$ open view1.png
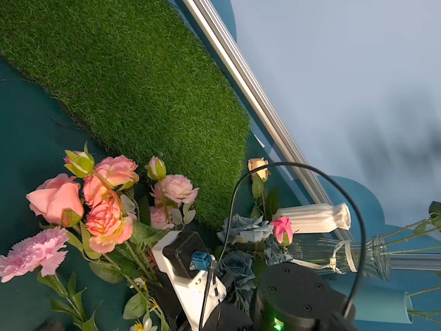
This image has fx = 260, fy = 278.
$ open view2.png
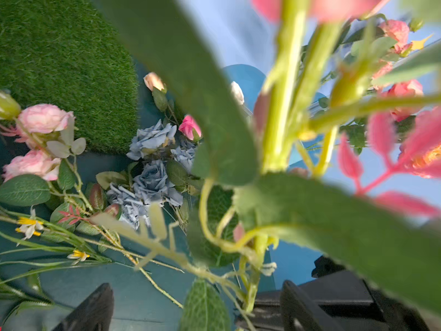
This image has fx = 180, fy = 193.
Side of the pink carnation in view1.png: left.
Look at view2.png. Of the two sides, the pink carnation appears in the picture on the left.
